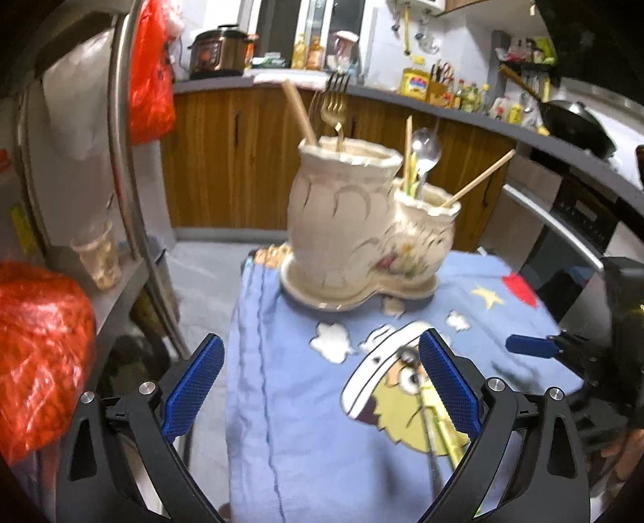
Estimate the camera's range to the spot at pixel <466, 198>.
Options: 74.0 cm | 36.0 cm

74.0 cm

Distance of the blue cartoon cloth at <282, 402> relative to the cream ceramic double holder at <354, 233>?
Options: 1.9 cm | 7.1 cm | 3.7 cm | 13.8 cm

13.8 cm

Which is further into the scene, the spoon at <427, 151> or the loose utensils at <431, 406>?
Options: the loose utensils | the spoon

the spoon

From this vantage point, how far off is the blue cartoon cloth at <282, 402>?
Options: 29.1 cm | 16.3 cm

16.3 cm

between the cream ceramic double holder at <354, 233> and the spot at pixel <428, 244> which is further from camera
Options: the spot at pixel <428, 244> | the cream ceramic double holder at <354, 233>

the spot at pixel <428, 244>

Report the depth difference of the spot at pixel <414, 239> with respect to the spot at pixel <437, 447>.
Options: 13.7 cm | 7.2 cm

7.2 cm

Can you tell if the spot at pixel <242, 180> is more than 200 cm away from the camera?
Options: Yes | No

No

